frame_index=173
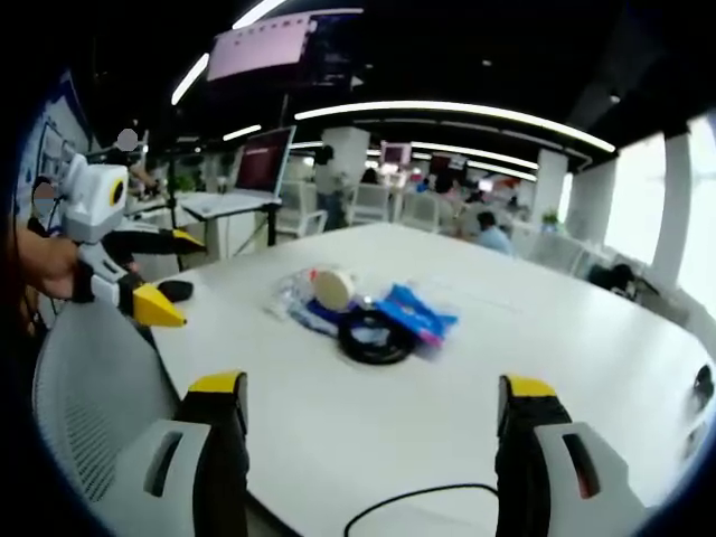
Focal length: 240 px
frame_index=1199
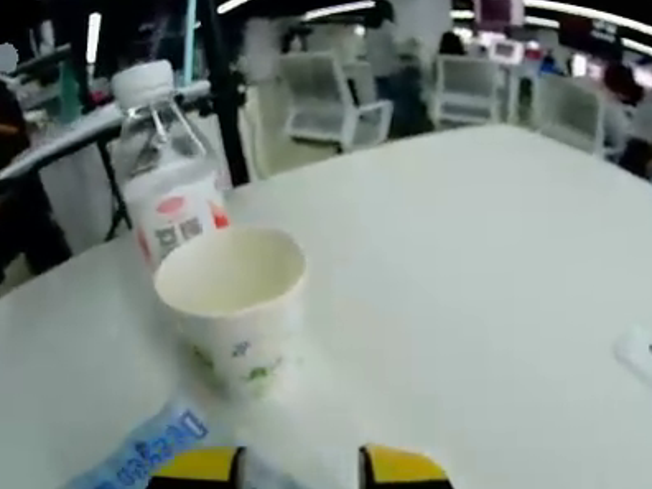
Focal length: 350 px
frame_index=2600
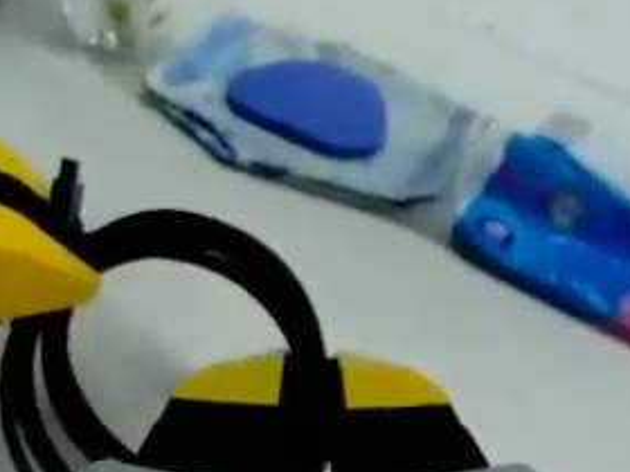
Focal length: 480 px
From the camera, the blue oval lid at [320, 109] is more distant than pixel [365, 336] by 8.0 cm.
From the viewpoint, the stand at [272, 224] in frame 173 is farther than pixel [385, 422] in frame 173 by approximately 62.6 cm.
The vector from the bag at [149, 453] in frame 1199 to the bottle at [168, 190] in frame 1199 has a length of 13.4 cm.
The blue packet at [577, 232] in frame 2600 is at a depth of 22.6 cm.
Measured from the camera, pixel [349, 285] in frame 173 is 38.6 cm away.
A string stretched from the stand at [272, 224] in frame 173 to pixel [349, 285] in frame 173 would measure 61.3 cm.
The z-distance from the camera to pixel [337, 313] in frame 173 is 39.5 cm.
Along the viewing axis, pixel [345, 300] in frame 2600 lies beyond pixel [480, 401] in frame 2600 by 3.2 cm.
